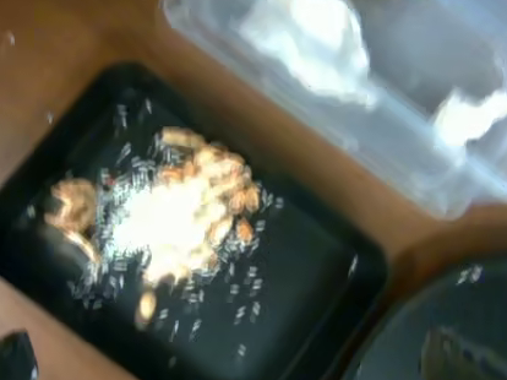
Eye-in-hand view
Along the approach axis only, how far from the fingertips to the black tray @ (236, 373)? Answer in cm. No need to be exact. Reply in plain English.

Ignoring sideways offset, the black tray @ (236, 373) is ahead of the fingertips along the approach axis by 16 cm.

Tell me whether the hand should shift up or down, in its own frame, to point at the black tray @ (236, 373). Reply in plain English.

For pointing at the black tray @ (236, 373), the required vertical shift in the gripper's frame is down.

